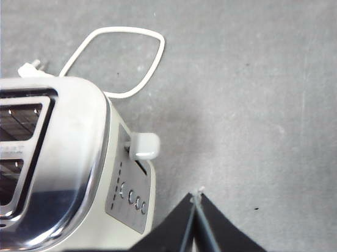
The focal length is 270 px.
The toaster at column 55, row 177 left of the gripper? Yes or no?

yes

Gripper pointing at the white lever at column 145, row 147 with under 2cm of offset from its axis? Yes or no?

no

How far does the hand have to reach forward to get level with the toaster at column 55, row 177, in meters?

0.065m

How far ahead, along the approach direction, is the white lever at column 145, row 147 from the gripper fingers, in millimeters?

128mm

